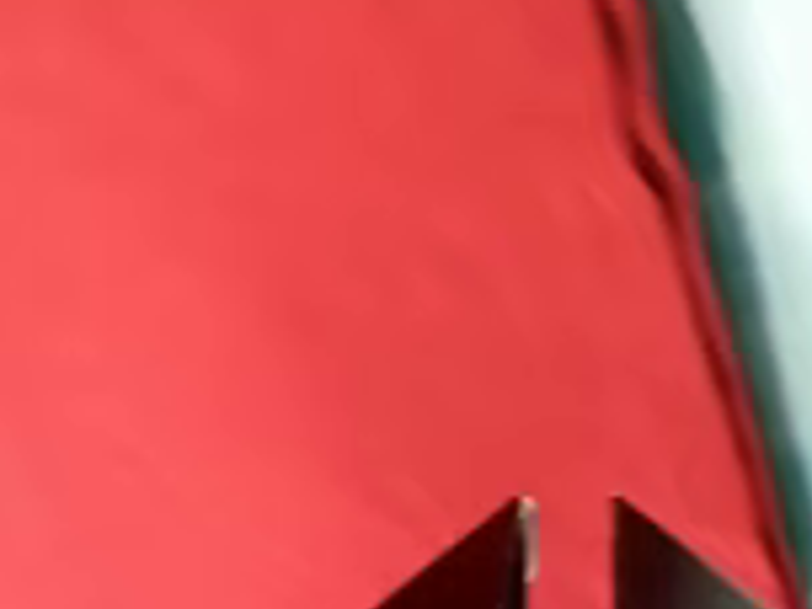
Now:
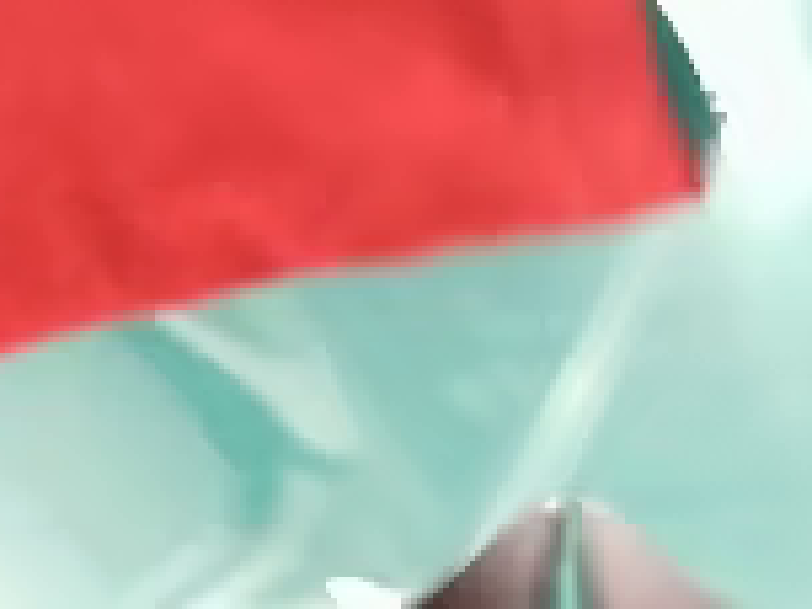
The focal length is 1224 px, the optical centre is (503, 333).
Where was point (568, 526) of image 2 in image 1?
moved
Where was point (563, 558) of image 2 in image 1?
moved
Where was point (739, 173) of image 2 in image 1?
out of view
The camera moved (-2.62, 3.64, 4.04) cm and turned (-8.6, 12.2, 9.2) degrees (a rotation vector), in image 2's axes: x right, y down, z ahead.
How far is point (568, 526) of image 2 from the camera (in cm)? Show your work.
Match in image 1: it moved, so can't triangulate
Estimated depth: about 18.5 cm
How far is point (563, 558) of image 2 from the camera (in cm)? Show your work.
Match in image 1: it moved, so can't triangulate
Estimated depth: about 18.2 cm
